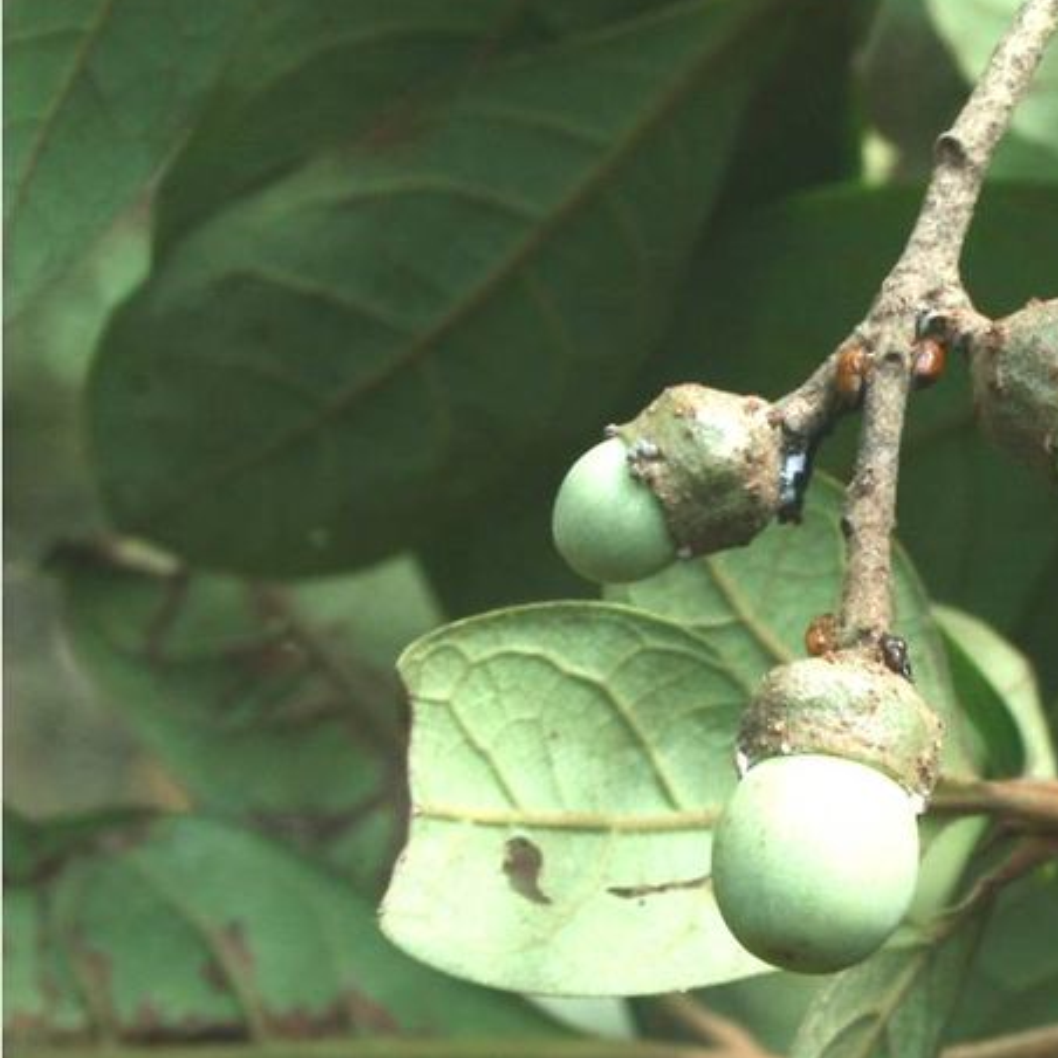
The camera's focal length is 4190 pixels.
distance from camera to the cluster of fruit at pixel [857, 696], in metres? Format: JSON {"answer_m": 0.244}
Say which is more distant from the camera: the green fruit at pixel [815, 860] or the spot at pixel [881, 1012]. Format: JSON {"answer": "spot at pixel [881, 1012]"}
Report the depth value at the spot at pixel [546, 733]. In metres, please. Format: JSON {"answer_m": 0.294}
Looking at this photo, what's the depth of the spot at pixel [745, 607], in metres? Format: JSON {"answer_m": 0.312}
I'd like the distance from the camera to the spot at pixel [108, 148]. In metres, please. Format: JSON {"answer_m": 0.366}
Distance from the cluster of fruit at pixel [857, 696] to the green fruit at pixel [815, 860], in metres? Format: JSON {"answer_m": 0.011}
